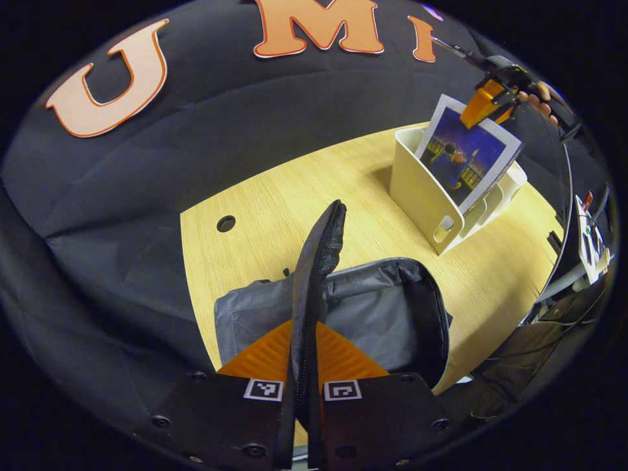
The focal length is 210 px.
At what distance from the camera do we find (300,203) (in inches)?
21.24

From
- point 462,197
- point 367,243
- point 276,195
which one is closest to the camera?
point 462,197

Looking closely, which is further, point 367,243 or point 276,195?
point 276,195

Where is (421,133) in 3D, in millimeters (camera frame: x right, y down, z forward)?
(251, -264, 382)

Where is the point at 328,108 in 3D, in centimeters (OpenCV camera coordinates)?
(4.8, -41.9, 50.2)

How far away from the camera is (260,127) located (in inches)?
18.62

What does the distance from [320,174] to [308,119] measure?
19.3 centimetres

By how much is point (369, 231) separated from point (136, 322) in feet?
3.119

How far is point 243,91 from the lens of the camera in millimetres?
353

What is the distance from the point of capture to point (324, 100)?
1.543ft

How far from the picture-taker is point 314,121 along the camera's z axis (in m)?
0.529

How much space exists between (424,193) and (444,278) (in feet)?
0.684

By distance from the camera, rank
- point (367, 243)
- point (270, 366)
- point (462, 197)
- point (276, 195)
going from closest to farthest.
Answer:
point (270, 366) < point (462, 197) < point (367, 243) < point (276, 195)

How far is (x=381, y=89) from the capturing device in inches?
18.72

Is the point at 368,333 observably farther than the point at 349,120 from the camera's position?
No

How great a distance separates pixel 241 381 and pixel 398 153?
0.470 m

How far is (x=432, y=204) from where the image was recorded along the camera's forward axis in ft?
1.198

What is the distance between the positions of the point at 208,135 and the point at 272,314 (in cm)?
49.0

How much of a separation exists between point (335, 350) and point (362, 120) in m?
0.723

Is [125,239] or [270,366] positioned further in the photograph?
[125,239]

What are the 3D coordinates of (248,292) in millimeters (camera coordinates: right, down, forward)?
(-128, 129, 386)

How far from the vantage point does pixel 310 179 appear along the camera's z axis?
588 mm

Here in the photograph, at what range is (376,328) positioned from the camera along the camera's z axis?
329 millimetres
